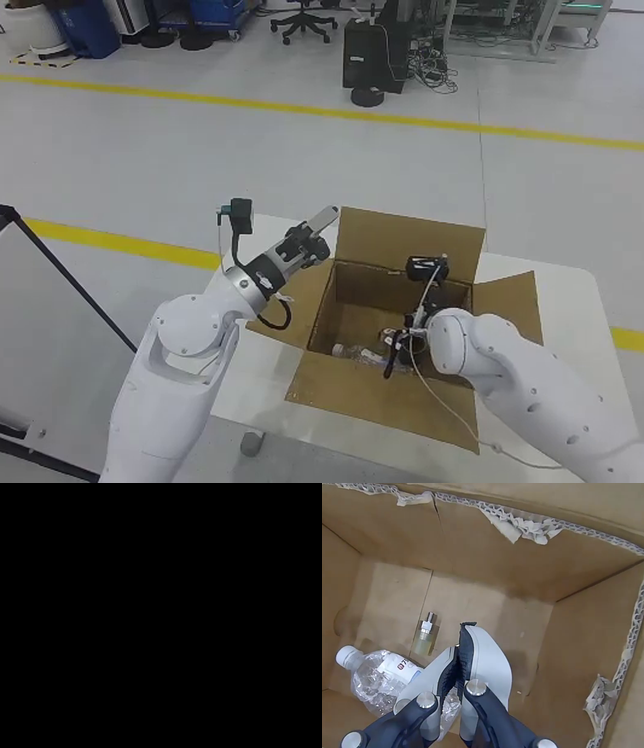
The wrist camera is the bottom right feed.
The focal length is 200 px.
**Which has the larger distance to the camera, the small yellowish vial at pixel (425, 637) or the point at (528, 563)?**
The small yellowish vial at pixel (425, 637) is further.

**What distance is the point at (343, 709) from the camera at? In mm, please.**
It's about 225 mm away.

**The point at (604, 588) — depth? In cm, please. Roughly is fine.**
That's 18 cm.

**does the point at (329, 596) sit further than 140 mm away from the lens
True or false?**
True.

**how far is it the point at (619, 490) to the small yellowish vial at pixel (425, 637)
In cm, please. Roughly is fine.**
I'd say 23 cm.

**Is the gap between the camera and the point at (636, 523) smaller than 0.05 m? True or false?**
False.

